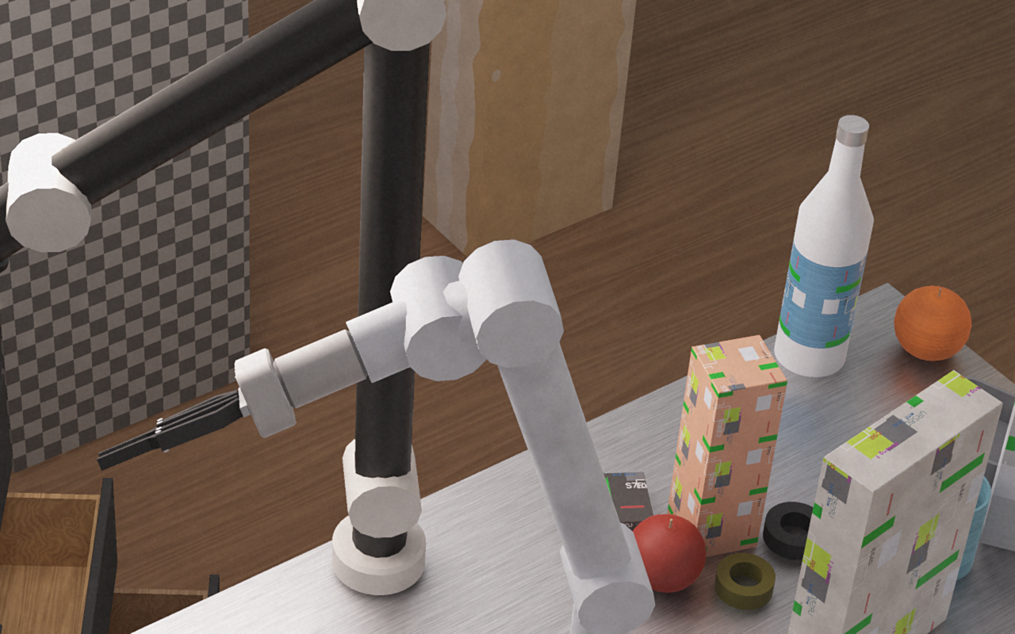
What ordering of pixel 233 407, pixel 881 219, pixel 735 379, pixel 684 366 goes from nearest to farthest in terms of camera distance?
pixel 233 407 < pixel 735 379 < pixel 684 366 < pixel 881 219

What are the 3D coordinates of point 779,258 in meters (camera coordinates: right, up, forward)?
(0.461, 0.099, 4.201)

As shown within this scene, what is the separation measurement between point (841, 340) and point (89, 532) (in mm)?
1014

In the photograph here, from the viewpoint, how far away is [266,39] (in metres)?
1.94

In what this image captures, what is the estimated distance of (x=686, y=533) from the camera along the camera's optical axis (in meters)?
2.32

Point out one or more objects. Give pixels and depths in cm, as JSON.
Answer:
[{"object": "box", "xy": [727, 441], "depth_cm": 229.0}]

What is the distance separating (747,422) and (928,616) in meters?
0.25

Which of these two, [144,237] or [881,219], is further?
[881,219]

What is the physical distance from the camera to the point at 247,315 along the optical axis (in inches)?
149.69

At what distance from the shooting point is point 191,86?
195.9 centimetres

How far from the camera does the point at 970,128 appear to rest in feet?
14.85

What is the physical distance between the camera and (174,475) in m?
3.71

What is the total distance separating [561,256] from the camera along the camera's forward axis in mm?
4168

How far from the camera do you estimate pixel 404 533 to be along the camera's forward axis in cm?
231.2

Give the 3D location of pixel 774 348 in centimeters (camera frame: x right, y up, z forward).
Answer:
(28.4, -3.3, 263.1)

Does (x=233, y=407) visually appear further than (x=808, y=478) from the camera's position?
No

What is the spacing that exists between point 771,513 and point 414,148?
24.31 inches

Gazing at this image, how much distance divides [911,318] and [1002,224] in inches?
70.25
